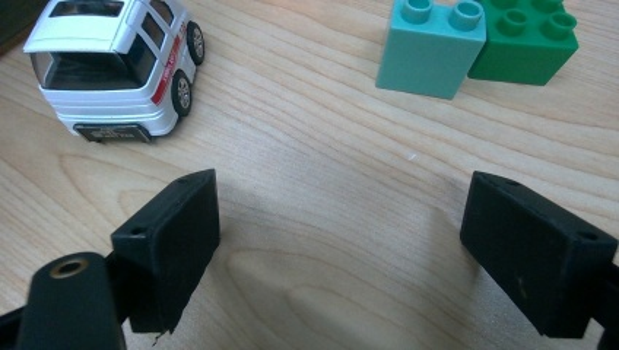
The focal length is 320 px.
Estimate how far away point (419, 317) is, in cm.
9.0
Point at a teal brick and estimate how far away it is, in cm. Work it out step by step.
Position in the image: (435, 40)
Edges: (387, 38), (478, 53)
Size in pixels = sqrt((478 - 387)^2 + (53 - 38)^2) = 92 px
Actual size ≈ 3.1 cm
Depth = focal length * actual size / size in pixels = 320 * 3.1 / 92 = 10.8 cm
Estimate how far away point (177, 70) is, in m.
0.116
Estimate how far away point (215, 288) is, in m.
0.095
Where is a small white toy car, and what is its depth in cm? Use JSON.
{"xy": [114, 50], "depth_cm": 9.0}
